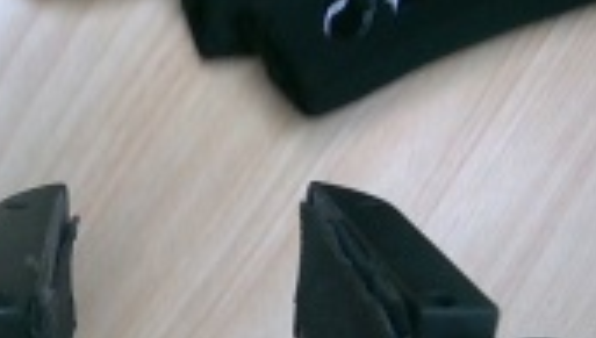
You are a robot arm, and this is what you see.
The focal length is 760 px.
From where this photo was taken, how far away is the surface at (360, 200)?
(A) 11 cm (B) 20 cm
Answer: A
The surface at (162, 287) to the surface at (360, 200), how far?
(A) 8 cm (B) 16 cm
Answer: A
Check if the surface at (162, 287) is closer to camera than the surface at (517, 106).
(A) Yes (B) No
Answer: A
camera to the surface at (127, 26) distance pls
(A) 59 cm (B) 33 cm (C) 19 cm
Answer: C
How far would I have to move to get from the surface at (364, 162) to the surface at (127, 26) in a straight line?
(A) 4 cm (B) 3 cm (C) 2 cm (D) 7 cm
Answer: D
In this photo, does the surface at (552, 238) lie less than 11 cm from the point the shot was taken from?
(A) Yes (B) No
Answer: B
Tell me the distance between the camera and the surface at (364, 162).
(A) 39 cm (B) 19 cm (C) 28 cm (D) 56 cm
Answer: B
